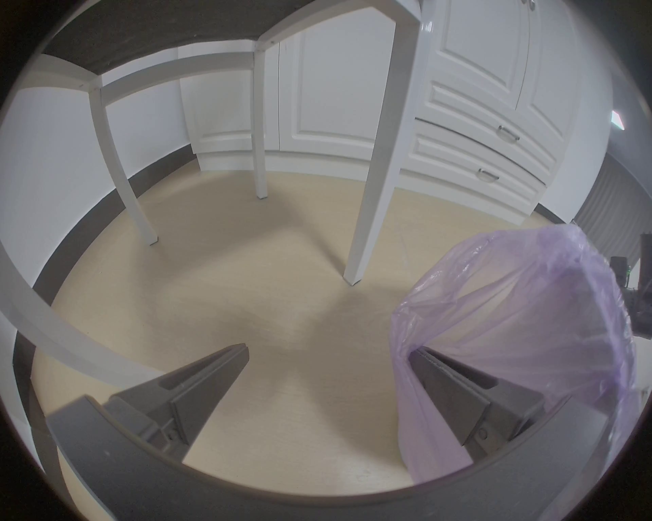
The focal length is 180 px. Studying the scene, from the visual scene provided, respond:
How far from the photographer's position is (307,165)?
60.4 cm

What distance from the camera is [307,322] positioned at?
25.6 centimetres

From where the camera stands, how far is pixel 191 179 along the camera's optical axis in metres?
0.578

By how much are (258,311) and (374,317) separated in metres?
0.185

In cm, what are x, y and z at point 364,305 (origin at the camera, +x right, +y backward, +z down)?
(6.5, -28.3, 7.2)

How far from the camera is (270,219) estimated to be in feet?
1.384

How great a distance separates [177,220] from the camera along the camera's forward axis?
0.397 metres

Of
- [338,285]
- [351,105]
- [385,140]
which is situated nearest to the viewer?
[385,140]

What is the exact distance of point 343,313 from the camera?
271mm

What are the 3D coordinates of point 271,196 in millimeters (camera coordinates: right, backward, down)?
(-160, -498, -197)

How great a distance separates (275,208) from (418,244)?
15.03 inches

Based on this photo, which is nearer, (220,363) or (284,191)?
(220,363)

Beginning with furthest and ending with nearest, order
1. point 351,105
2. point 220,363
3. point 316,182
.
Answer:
point 316,182, point 351,105, point 220,363

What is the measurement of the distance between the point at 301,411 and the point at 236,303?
0.616ft

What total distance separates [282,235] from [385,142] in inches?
11.35

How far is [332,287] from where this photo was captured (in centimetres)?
30.1

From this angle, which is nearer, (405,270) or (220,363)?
(220,363)

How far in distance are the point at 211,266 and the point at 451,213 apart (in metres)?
0.752

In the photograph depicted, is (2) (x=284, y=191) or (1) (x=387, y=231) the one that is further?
(2) (x=284, y=191)

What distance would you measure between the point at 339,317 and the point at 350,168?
0.546 meters

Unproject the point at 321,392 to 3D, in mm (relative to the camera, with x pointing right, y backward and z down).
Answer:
(-5, -191, 167)

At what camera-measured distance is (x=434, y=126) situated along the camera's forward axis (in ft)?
1.377

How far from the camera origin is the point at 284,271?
0.317 metres
